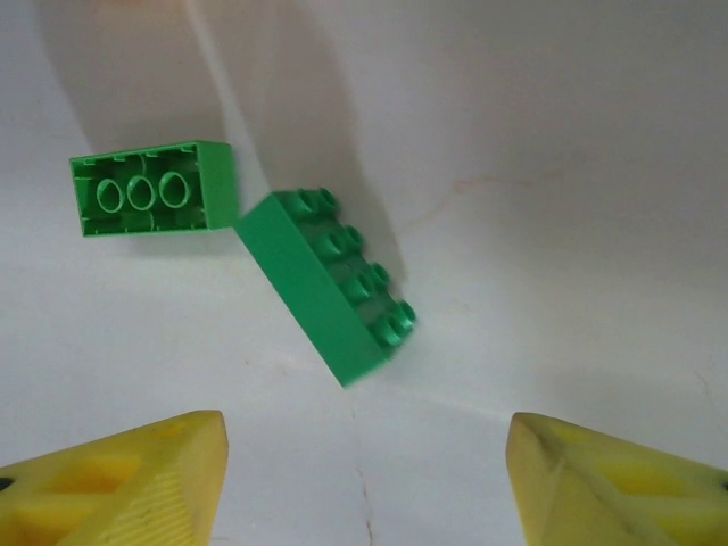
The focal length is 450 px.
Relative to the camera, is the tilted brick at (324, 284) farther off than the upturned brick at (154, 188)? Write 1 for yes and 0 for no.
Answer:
0
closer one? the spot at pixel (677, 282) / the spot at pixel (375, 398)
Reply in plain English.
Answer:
I'd say the spot at pixel (677, 282).
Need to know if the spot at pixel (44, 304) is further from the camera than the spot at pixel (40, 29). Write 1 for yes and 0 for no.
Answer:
1
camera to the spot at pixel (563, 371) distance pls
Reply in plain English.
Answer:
Its depth is about 14.6 cm.
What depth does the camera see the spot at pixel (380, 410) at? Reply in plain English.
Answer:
Estimated at 17.3 cm.
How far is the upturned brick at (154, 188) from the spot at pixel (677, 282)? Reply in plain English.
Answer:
It's about 17.6 cm.
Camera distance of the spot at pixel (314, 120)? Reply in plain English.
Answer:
Close to 16.0 cm.
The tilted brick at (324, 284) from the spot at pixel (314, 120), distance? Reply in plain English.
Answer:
About 6.3 cm.
